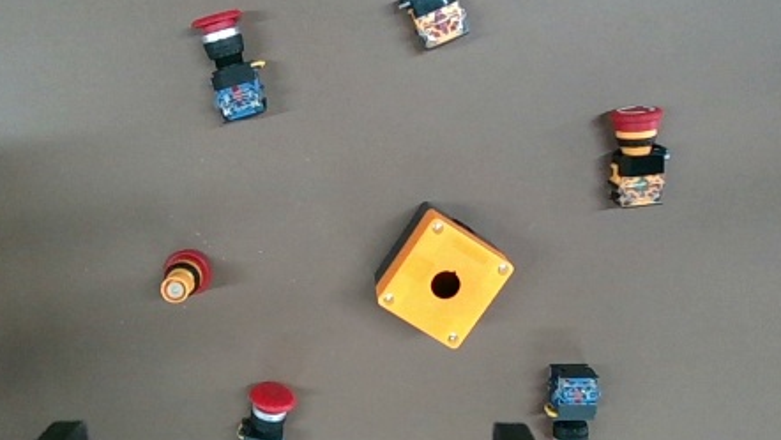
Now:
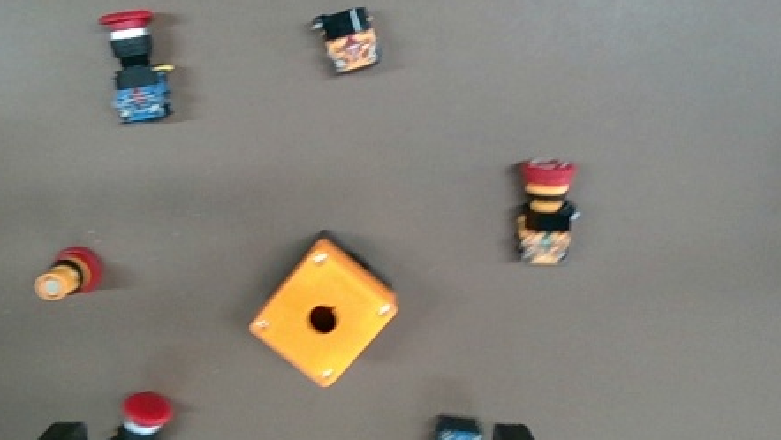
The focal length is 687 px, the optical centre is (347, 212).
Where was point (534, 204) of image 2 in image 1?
[625, 150]
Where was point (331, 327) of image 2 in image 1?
[454, 291]
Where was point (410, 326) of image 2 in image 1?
[517, 282]
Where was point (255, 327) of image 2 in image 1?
[382, 301]
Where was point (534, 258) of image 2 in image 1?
[631, 202]
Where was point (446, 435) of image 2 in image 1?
[562, 382]
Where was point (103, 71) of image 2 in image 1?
[198, 74]
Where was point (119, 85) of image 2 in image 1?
[217, 86]
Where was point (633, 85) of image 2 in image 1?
[705, 25]
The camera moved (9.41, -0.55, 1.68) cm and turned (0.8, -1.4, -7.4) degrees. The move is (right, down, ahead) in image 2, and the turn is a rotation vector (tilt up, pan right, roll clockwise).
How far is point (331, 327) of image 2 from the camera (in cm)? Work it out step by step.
Same point in image 1: (454, 291)
Lens distortion: small
With the camera's turn undone = (454, 291) rotated by (-0.8, 1.4, 7.4) degrees = (460, 315)
Disparity in x = 460 − 331 = 129 px
Pixels from centre = 460 − 347 = 113 px
Depth = (focal length × move right − pixels from centre × move ahead) / disparity = (687 × 9.41 − 113 × 1.68) / 129 = (6464.67 − 189.84) / 129 = 6274.83 / 129 = 48.6 cm
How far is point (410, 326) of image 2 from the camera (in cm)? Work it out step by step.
Same point in image 1: (517, 282)
Lens distortion: small
With the camera's turn undone = (517, 282) rotated by (-0.8, 1.4, 7.4) degrees = (524, 315)
Disparity in x = 524 − 410 = 114 px
Pixels from centre = 524 − 347 = 177 px
Depth = (focal length × move right − pixels from centre × move ahead) / disparity = (687 × 9.41 − 177 × 1.68) / 114 = (6464.67 − 297.36) / 114 = 6167.31 / 114 = 54.1 cm
